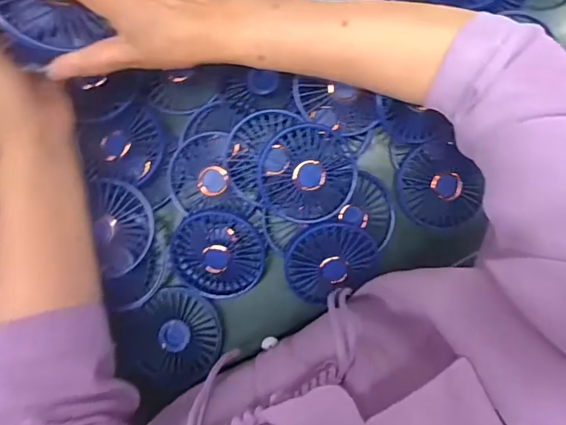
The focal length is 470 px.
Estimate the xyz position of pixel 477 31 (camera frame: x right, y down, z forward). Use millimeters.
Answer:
(131, -122, 293)

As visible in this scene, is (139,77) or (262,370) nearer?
(262,370)

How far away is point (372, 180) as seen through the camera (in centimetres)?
45.0

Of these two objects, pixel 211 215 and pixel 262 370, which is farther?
pixel 211 215

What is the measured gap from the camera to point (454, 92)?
1.000 feet

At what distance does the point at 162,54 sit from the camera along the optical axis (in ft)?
1.067

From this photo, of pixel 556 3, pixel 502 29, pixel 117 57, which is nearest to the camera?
pixel 502 29

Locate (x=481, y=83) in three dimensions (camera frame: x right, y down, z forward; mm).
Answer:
(132, -85, 292)

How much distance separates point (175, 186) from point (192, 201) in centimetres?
2.1

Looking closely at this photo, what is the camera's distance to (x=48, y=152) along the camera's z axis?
358mm

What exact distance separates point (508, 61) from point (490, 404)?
20.3 centimetres

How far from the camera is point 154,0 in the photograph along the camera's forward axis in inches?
11.65

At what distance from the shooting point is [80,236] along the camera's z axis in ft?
1.297

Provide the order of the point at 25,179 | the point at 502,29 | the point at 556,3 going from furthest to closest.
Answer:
1. the point at 556,3
2. the point at 25,179
3. the point at 502,29

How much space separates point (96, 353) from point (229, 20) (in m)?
0.269

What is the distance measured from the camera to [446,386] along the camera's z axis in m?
0.219

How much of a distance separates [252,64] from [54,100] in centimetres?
15.0

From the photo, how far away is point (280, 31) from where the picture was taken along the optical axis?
31.1 centimetres

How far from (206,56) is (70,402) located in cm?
26.4

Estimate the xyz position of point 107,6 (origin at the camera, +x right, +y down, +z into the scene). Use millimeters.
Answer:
(-113, -135, 299)

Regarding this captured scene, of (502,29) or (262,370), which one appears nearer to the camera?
(502,29)

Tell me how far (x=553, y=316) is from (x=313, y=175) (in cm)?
23.5

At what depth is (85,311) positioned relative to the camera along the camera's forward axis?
1.279 feet
